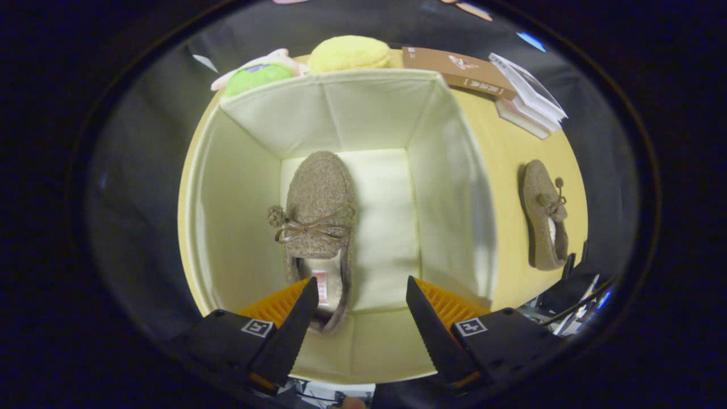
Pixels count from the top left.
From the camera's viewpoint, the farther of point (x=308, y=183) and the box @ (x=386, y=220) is the box @ (x=386, y=220).
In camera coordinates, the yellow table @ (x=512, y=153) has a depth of twenty-eight centimetres.
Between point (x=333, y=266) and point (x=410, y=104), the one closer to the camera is point (x=410, y=104).
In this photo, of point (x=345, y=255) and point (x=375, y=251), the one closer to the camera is point (x=345, y=255).
